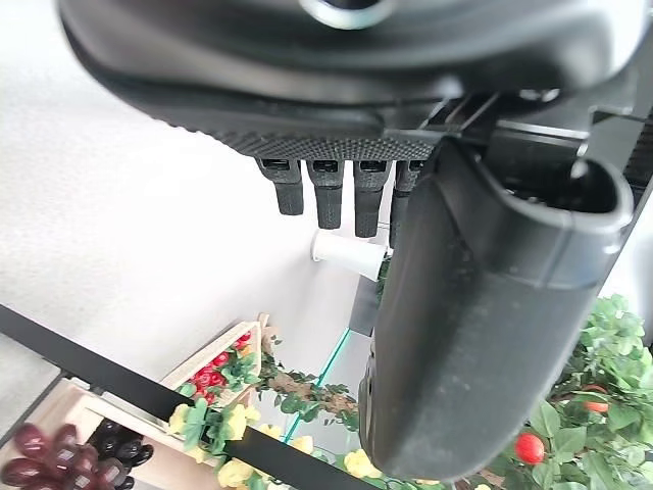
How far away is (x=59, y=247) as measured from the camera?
0.624 meters

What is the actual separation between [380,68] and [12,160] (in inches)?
29.21

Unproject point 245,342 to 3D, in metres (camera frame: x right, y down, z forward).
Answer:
(-0.422, 0.367, 1.340)

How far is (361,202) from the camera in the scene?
15.3 cm

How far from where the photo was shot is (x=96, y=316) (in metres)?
0.739

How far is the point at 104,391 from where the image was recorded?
38.0 centimetres

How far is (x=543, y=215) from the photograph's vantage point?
51 mm

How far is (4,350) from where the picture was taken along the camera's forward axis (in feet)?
1.834

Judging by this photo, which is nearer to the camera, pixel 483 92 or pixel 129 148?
pixel 483 92

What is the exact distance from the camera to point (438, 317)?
2.60 inches

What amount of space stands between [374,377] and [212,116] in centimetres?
7.7

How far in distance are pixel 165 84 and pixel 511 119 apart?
0.059m

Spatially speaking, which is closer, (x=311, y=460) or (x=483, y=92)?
(x=483, y=92)

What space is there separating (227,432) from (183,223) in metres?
0.755

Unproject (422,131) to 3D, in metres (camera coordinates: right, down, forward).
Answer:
(0.016, -0.025, 0.063)

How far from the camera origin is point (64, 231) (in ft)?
2.053

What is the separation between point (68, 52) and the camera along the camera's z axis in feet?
1.811

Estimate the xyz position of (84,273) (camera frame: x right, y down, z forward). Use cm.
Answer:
(-56.9, 3.5, 68.4)

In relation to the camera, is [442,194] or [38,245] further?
[38,245]

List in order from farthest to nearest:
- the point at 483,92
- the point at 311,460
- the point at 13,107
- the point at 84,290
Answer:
the point at 84,290 > the point at 13,107 > the point at 311,460 > the point at 483,92

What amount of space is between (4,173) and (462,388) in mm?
754

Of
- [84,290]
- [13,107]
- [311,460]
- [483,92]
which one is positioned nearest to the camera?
[483,92]

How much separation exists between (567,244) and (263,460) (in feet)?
1.281
